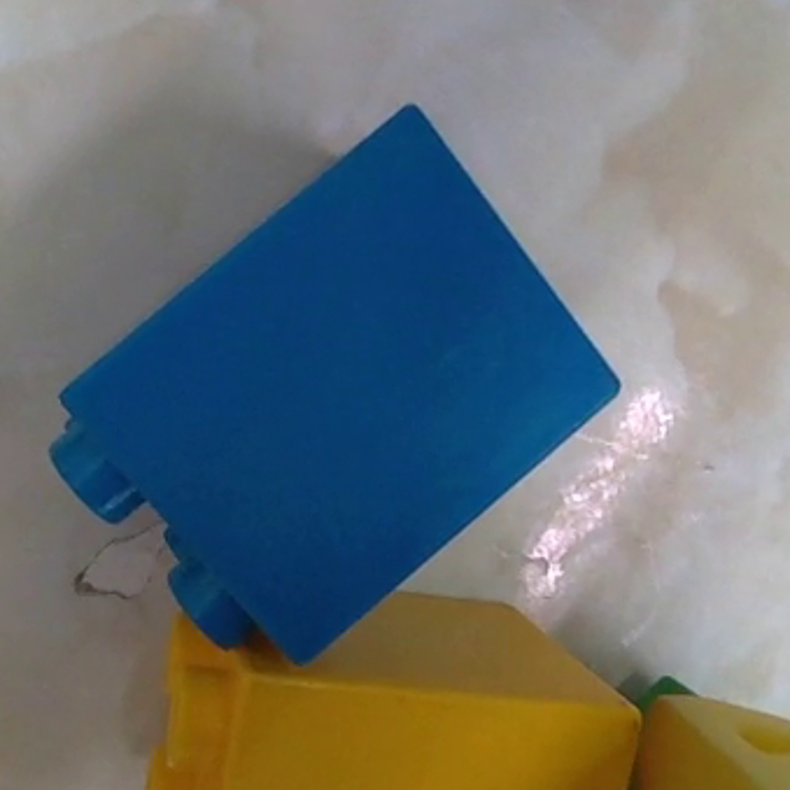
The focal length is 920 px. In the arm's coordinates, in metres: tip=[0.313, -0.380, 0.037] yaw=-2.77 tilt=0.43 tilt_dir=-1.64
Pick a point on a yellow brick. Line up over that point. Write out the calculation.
Yellow brick: at (381, 781)
Where the gripper would land: (314, 738)
Gap right in the picture ~ 0.003 m
Gap up in the picture ~ 0.001 m
Picture right, in the arm's axes = (cos(yaw), sin(yaw)) = (cos(-2.77), sin(-2.77)) = (-0.932, -0.363)
Picture up, in the arm's axes = (-sin(yaw), cos(yaw)) = (0.363, -0.932)
Move = gap right * picture right + gap up * picture up = 0.003 * (-0.932, -0.363) + 0.001 * (0.363, -0.932) = (-0.002, -0.002) m
New position = tip + move = (0.313, -0.380) + (-0.002, -0.002) = (0.311, -0.382) m
Length of the move = sqrt((-0.002)**2 + (-0.002)**2) = 0.003 m
Already lined up (within 0.02 m)? 0.003 < 0.02, so yes
